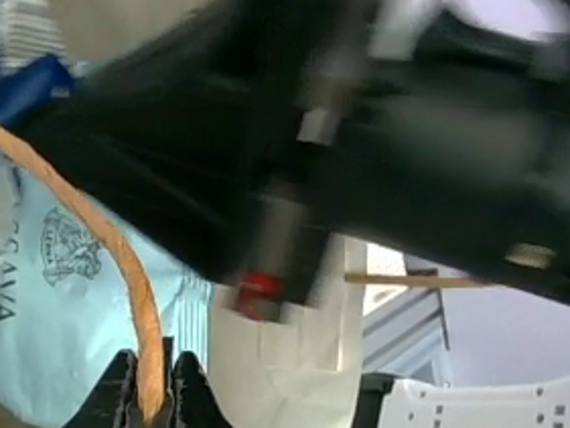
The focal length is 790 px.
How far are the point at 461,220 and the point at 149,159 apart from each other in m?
0.083

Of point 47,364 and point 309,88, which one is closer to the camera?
point 309,88

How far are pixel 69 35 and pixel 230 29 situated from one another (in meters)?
0.224

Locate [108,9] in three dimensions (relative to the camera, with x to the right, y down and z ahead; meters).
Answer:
(-0.082, -0.094, 0.366)

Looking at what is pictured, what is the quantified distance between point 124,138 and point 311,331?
0.488 feet

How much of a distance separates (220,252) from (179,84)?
0.050 metres

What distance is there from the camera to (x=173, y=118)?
20.0cm

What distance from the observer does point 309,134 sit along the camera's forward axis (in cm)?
17.9

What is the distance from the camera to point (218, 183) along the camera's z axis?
0.679 ft

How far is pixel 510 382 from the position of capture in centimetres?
92.2

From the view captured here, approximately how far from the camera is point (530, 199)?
176 millimetres

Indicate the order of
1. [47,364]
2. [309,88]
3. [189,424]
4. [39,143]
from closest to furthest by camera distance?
[189,424] < [309,88] < [39,143] < [47,364]

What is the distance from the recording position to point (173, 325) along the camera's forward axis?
34.5 centimetres

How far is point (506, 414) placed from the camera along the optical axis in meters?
0.522

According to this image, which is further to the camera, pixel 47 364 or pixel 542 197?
pixel 47 364

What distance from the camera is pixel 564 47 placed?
0.186m

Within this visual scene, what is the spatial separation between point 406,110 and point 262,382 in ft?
0.650

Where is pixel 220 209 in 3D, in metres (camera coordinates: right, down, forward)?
(-0.018, -0.001, 0.211)

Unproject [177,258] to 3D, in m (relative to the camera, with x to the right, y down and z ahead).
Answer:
(-0.031, 0.013, 0.227)

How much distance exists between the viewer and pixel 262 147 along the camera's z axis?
0.614 feet

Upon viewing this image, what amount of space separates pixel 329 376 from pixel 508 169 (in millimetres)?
171

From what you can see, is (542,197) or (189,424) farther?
(542,197)

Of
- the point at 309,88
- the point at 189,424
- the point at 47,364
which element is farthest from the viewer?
the point at 47,364
